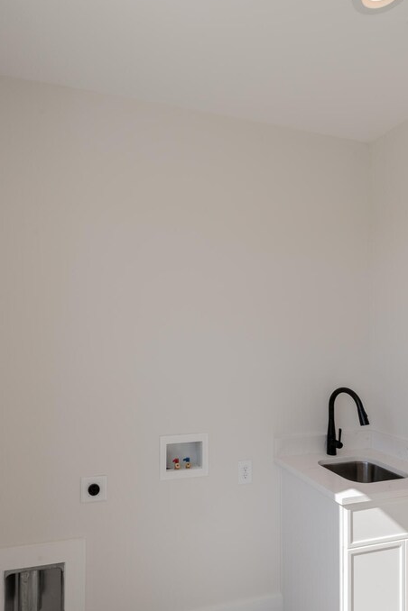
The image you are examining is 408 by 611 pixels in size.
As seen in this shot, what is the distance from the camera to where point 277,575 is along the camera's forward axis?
7.60 feet

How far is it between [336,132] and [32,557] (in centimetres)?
271

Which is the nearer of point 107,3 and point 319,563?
point 107,3

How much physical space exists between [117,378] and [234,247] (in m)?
0.92

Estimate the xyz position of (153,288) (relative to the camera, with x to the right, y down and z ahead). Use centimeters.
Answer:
(-25, -8, 217)

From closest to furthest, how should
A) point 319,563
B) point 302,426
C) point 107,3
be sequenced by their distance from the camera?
point 107,3
point 319,563
point 302,426

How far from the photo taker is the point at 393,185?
253 centimetres

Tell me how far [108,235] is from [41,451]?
1.06 meters

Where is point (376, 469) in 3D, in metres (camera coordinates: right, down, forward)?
(0.93, 0.89, 2.33)

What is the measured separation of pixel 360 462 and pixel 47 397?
1.70 metres

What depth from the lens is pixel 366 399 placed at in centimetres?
257

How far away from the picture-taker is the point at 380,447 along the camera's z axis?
8.25 feet

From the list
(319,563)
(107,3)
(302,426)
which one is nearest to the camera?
(107,3)

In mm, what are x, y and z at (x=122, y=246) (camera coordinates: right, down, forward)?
(-401, -286, 2133)

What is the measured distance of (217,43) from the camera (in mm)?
1793

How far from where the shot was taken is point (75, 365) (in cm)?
202

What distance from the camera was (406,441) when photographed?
7.66 ft

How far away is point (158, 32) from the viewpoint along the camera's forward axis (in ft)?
5.67

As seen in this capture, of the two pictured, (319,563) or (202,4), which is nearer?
(202,4)

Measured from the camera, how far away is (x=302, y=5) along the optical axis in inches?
63.0

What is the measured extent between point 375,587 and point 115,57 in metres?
2.53

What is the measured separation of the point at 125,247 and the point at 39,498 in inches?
48.8
